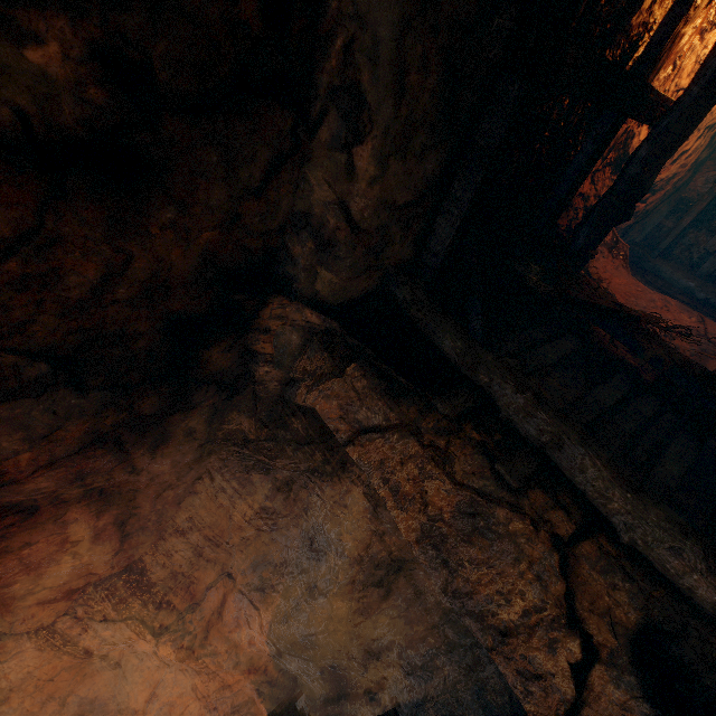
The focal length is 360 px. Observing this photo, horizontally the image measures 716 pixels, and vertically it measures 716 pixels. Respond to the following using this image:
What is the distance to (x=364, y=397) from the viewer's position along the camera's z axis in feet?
12.0

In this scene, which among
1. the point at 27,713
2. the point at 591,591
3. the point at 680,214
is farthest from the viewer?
the point at 680,214

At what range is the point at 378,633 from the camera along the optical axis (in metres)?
5.21

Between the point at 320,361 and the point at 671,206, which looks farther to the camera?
the point at 671,206

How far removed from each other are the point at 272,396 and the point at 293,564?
11.3ft

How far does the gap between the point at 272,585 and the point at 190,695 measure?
2558mm

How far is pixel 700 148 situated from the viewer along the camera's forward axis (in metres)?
6.91

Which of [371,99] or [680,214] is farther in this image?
[680,214]

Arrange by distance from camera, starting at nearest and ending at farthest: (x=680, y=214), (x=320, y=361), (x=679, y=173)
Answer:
(x=320, y=361) → (x=679, y=173) → (x=680, y=214)

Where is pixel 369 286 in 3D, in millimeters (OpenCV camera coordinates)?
(126, -760, 3830)

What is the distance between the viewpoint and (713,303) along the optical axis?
7871 mm

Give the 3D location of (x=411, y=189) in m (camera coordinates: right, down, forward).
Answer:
(0.49, -1.54, 3.27)

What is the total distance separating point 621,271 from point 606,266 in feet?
0.87

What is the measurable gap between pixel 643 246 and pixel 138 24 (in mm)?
10636

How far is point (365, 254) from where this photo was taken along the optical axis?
136 inches

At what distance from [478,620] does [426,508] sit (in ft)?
2.90

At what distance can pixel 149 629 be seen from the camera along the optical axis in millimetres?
6180

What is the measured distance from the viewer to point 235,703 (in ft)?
21.2

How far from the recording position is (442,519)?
3004 mm

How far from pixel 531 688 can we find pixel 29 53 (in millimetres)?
4892

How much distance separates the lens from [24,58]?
175 cm

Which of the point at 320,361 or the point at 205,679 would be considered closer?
the point at 320,361

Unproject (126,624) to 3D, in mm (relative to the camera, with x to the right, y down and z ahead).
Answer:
(-3968, 4583, 6148)
